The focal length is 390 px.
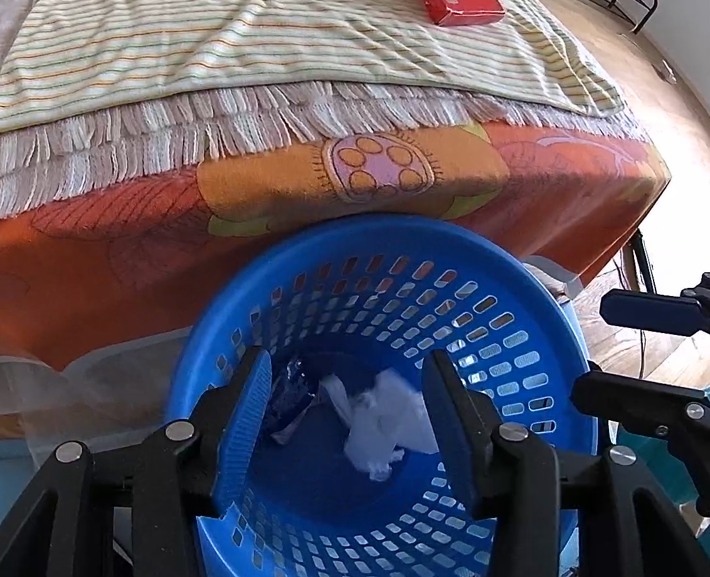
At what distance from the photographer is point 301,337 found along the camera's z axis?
0.37 m

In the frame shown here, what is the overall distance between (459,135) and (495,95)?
58 mm

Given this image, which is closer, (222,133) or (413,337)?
(222,133)

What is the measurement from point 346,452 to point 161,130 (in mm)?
335

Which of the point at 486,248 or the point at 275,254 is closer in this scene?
the point at 275,254

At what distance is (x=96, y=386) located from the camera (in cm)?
35.7

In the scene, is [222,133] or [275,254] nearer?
[222,133]

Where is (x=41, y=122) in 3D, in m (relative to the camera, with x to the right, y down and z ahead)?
(-0.147, -0.074, 0.124)

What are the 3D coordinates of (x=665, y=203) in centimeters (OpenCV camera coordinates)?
(90.4, -22.4, 83.5)

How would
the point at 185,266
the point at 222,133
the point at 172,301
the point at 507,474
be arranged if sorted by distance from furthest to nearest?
the point at 172,301
the point at 185,266
the point at 222,133
the point at 507,474

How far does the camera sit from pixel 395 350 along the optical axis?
1.281 feet

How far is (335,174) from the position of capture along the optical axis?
160mm

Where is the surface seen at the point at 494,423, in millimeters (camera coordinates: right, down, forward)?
(33, 32, 84)

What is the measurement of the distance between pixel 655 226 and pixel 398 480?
89.6 centimetres

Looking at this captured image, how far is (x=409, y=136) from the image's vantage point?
18.4 cm

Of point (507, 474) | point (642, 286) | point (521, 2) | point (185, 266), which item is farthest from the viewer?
point (642, 286)

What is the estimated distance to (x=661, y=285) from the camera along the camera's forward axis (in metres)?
0.68

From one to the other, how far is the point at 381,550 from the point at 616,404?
0.810 feet

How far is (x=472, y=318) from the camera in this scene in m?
0.28

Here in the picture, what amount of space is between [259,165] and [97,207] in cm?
7.0

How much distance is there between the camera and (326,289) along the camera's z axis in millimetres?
275

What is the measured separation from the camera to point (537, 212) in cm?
26.2

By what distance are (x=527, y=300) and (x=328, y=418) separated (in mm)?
240
